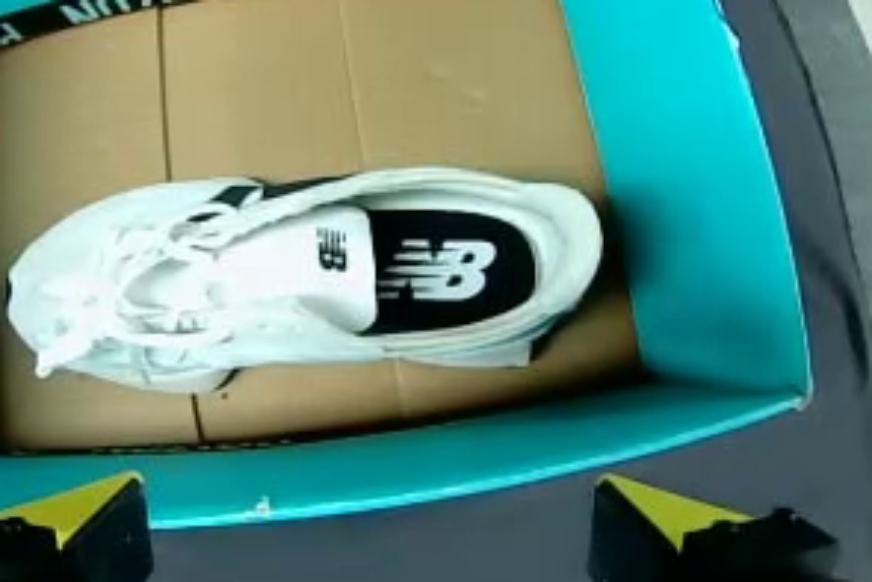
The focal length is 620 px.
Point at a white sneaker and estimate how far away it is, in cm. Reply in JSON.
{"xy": [167, 285], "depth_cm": 25.7}
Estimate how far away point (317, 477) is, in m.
0.220
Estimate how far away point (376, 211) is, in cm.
28.9
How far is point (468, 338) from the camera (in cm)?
25.5
